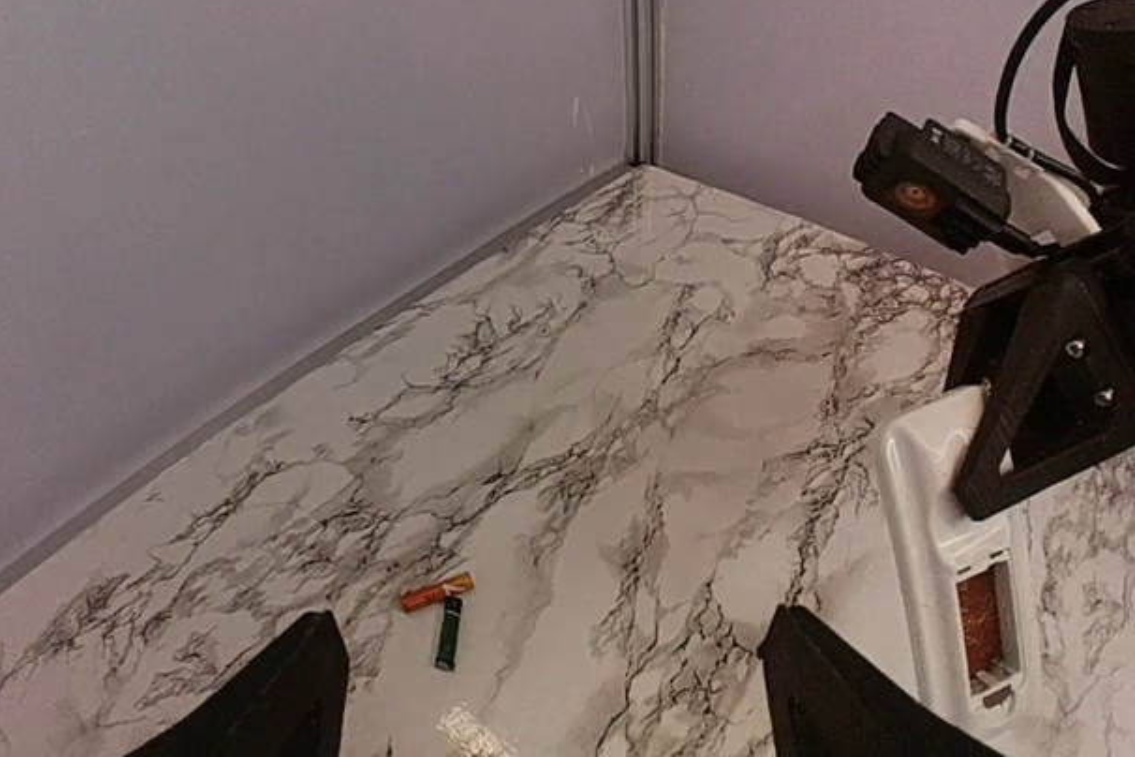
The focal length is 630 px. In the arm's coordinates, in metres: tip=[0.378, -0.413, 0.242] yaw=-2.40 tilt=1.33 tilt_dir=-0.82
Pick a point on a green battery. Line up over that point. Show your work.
Green battery: pixel (450, 626)
Where the gripper would land: below the picture
Gap right in the picture: about -0.070 m
Gap up in the picture: about 0.109 m
Picture right, in the arm's axes = (cos(yaw), sin(yaw)) = (cos(-2.40), sin(-2.40)) = (-0.737, -0.675)
Picture up, in the arm's axes = (-sin(yaw), cos(yaw)) = (0.675, -0.737)
Move = gap right * picture right + gap up * picture up = -0.070 * (-0.737, -0.675) + 0.109 * (0.675, -0.737) = (0.125, -0.033) m
Goal = tip + move = (0.378, -0.413) + (0.125, -0.033) = (0.503, -0.446) m
Distance to move = sqrt(0.125^2 + (-0.033)^2) = 0.129 m
Already lined up (within 0.02 m)? 0.129 >= 0.02, so no
